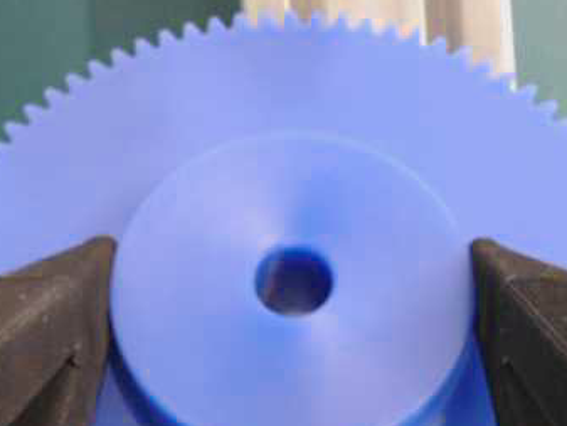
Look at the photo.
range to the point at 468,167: 17.0 cm.
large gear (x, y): 221,354
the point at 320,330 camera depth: 15.6 cm.
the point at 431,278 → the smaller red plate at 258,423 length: Can't see any smaller red plate.
